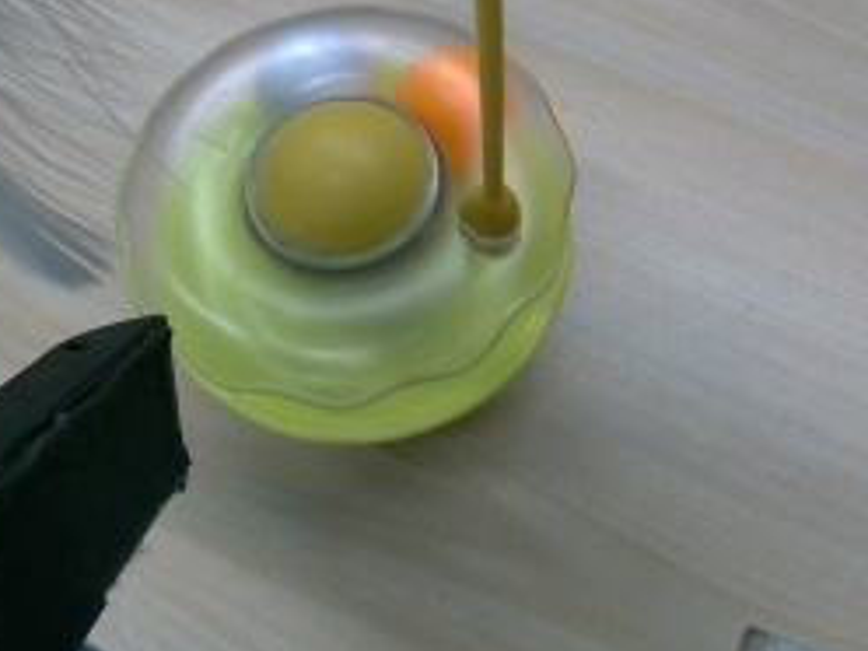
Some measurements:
Q1. For this image, determine the depth of the yellow ball @ (344, 180).
A. 287 mm
B. 131 mm
A1. B

Q2. Give me the width of the yellow ball @ (344, 180), please.
A. 34 mm
B. 16 mm
A2. A

Q3. distance camera the orange ball @ (442, 89)
A. 90 mm
B. 146 mm
A3. B

